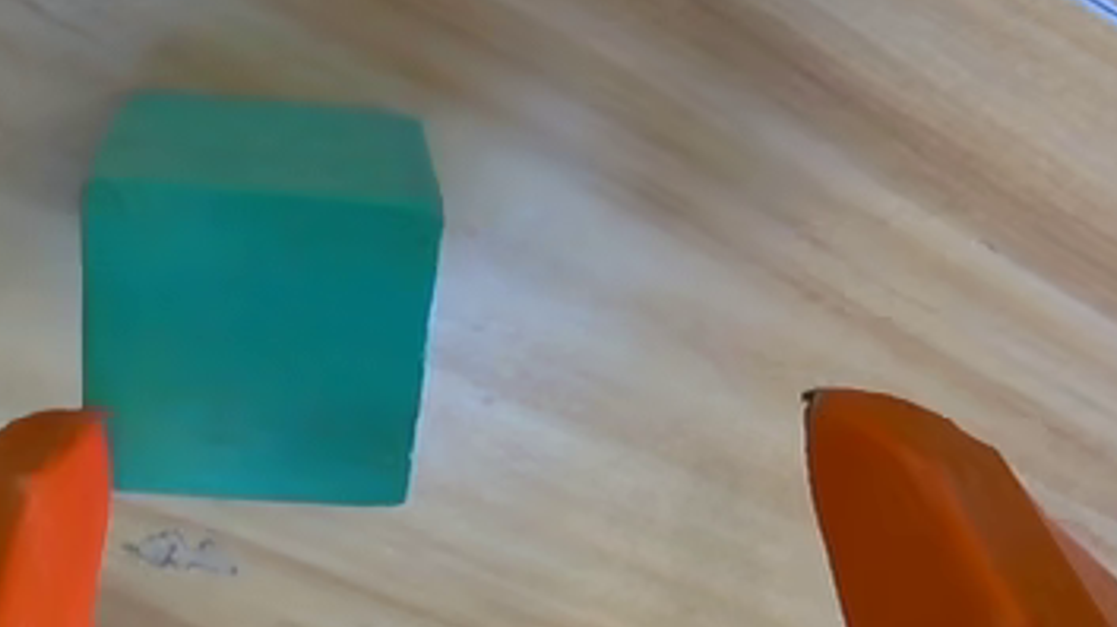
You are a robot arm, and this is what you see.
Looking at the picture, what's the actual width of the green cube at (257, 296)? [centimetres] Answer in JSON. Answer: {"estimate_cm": 4.1}
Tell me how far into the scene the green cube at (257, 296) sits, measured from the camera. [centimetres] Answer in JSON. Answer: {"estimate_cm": 14.6}
